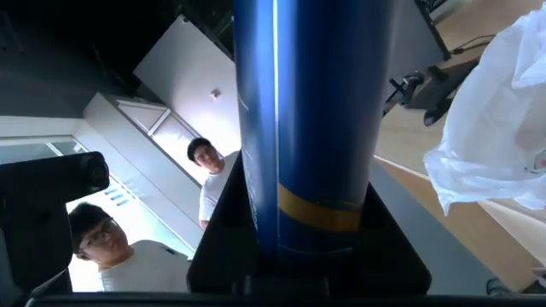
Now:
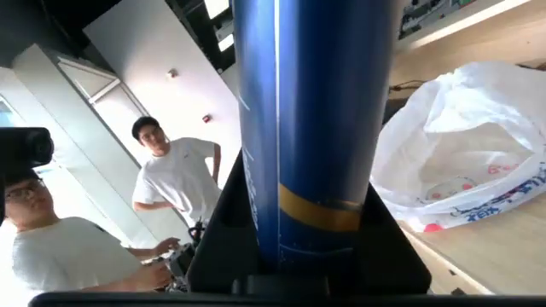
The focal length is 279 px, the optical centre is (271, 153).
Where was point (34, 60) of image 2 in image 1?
[99, 107]
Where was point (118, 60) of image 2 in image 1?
[166, 91]
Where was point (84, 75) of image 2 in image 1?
[140, 111]
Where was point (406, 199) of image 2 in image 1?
[508, 171]
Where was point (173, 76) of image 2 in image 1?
[216, 95]
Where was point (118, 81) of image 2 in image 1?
[169, 111]
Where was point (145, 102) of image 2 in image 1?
[195, 126]
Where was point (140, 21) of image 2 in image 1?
[179, 52]
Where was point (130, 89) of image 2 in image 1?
[180, 117]
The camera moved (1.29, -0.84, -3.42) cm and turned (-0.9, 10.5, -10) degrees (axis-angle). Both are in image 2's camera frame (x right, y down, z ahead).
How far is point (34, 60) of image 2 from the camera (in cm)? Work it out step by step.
In image 1: (99, 107)
Lens distortion: small
Without the rotation = (99, 107) rotated by (0.9, -10.5, 10) degrees = (31, 57)
Shift in x = 31 - 34 = -3 px, too small to triangulate
Depth ~ 247.4 cm
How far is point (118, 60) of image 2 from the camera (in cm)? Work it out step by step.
In image 1: (166, 91)
Lens distortion: small
Without the rotation = (166, 91) rotated by (0.9, -10.5, 10) degrees = (117, 57)
Shift in y = 57 - 60 = -3 px, too small to triangulate
Depth ~ 351.6 cm
